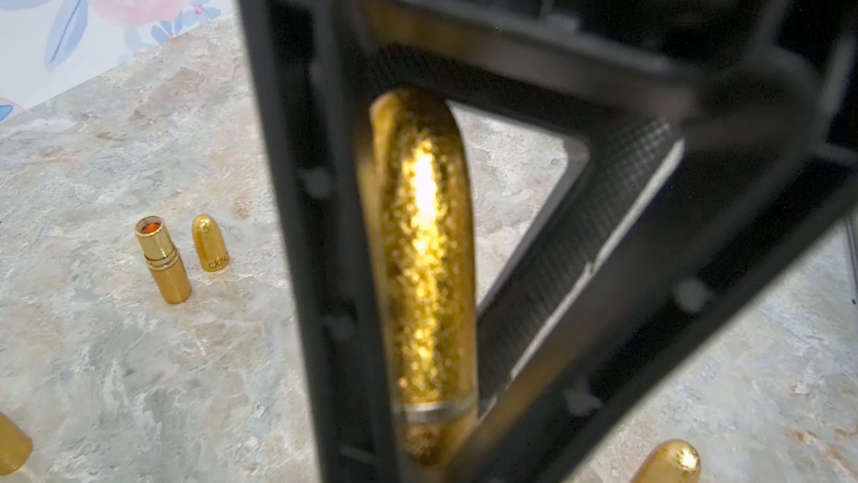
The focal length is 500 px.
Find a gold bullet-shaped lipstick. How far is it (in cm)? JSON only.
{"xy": [161, 254], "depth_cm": 30.6}
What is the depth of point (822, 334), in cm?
32.0
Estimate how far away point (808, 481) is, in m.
0.255
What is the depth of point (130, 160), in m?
0.443
